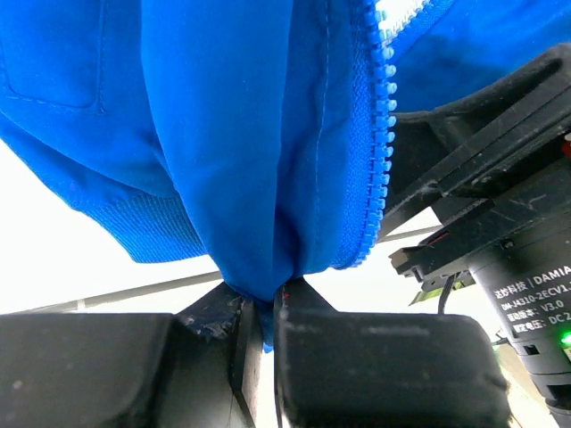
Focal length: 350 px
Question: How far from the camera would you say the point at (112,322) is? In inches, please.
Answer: 1.3 in, roughly.

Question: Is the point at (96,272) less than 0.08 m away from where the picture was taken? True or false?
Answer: false

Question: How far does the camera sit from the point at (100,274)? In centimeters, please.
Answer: Somewhere near 18.4 cm.

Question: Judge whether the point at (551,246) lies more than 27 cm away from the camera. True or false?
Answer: false

